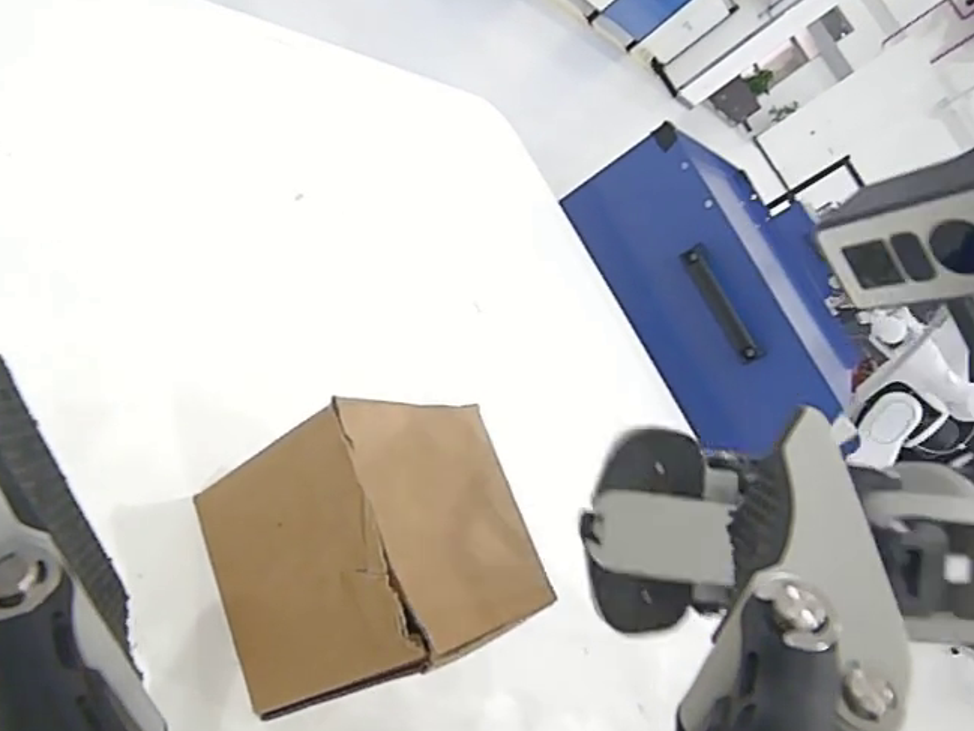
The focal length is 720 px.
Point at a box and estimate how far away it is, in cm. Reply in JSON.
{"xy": [366, 548], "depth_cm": 21.5}
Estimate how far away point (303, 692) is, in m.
0.227
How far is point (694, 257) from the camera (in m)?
0.760
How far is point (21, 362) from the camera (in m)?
0.236
